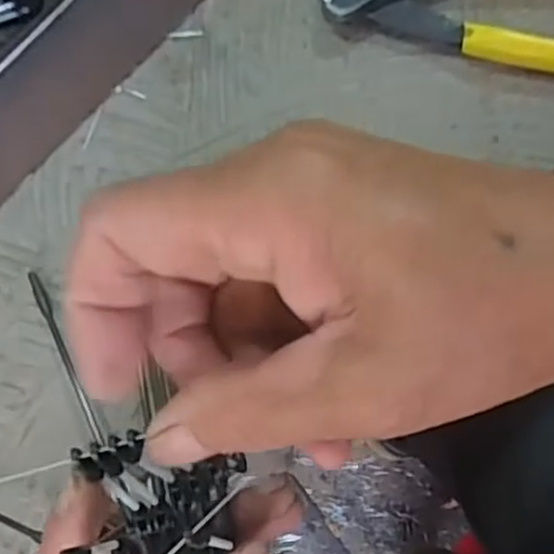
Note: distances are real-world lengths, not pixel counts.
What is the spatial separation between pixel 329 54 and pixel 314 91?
0.061 feet

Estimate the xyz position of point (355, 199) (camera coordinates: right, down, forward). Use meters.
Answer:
(0.014, -0.013, 0.131)

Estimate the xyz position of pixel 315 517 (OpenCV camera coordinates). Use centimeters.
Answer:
(5.7, 35.1, 103.5)

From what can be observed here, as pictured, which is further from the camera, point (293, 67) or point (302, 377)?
point (293, 67)

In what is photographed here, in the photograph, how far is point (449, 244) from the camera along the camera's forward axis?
13.1 cm

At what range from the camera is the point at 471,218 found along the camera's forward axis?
13.4 cm

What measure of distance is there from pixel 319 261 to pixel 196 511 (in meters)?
0.128

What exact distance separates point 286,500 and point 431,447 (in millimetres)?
289

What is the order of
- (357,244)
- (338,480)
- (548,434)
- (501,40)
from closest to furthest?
(357,244) < (501,40) < (548,434) < (338,480)

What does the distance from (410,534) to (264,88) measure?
850 millimetres

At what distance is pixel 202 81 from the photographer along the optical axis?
329mm

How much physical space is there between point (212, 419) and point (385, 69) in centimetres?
21.2

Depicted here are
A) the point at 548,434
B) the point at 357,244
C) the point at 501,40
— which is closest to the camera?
the point at 357,244

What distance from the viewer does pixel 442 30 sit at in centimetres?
32.2

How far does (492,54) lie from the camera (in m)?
0.310

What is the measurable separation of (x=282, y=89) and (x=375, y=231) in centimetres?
20.8

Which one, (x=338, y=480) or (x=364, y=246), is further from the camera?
(x=338, y=480)

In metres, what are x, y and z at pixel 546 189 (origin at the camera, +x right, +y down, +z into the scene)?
(0.053, -0.017, 0.144)

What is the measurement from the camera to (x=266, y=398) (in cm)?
14.9

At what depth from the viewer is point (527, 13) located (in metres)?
0.322

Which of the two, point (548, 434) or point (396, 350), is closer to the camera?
point (396, 350)

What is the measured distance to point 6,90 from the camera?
0.311 meters

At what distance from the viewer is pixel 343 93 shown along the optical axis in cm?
32.1
